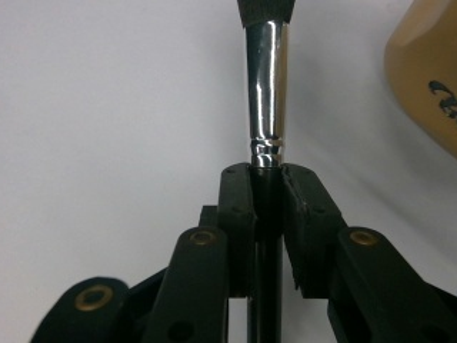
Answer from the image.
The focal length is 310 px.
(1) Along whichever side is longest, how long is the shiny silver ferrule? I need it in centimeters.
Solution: ~3.9 cm
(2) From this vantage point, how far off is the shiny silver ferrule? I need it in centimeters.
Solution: ~8.2 cm
